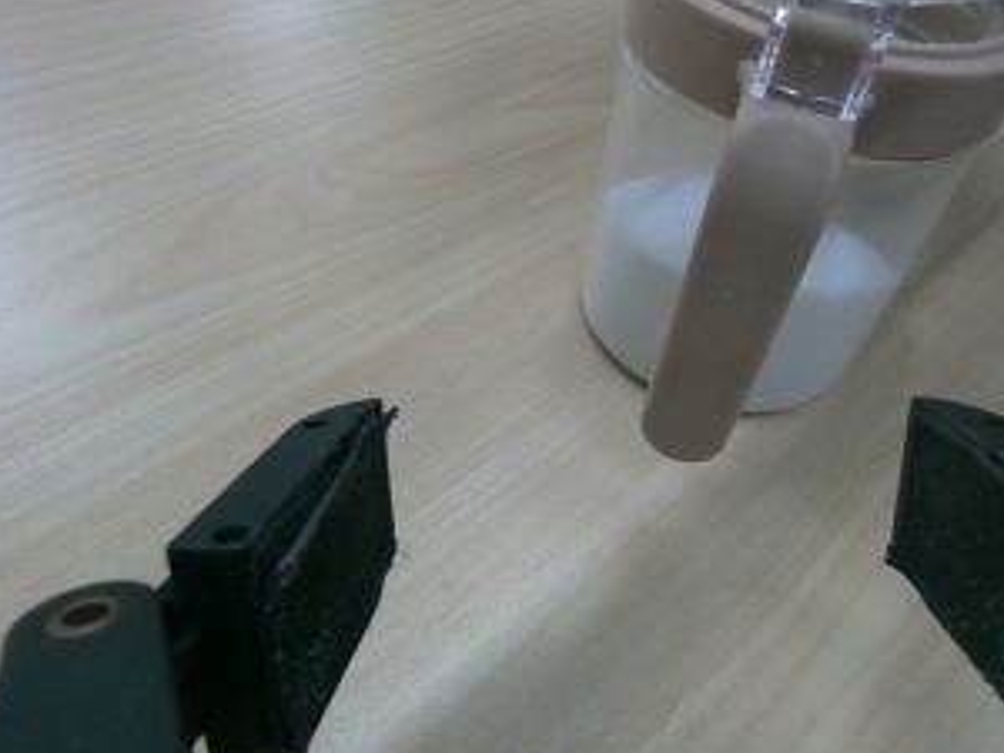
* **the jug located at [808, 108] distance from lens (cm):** 11
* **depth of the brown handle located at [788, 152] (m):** 0.11
